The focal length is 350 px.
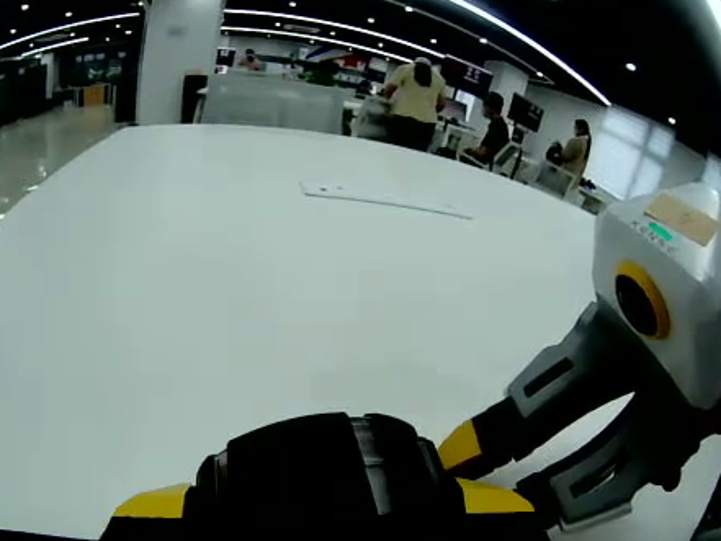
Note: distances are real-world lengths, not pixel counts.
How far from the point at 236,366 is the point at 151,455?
0.254ft

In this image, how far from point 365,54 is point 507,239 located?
6.92 meters

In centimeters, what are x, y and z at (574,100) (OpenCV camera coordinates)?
(427.1, -355.9, 538.4)

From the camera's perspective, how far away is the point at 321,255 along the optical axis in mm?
335

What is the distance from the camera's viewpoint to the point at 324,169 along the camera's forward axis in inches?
24.10

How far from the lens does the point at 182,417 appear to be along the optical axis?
6.12 inches

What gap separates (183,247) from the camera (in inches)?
11.67

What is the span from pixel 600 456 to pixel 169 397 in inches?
8.47

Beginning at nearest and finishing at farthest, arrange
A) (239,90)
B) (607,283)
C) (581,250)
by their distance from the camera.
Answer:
(607,283) < (581,250) < (239,90)

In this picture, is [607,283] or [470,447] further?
[470,447]

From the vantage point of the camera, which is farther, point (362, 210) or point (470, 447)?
point (362, 210)

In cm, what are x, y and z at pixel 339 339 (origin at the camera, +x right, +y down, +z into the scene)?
(-1.5, 4.8, 24.0)

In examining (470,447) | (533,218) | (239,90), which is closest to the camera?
(470,447)

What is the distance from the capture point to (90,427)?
5.11 inches

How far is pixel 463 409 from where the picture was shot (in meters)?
0.21

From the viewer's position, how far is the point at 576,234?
2.559 feet

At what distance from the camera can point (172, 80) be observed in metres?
4.38

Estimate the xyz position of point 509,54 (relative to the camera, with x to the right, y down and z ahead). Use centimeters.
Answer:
(299.2, -443.8, 553.7)

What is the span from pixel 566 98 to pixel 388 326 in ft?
25.09

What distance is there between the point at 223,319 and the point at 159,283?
70 millimetres

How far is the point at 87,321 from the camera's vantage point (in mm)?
190

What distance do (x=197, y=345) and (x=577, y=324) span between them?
22.5cm

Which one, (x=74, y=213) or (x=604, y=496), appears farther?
(x=74, y=213)
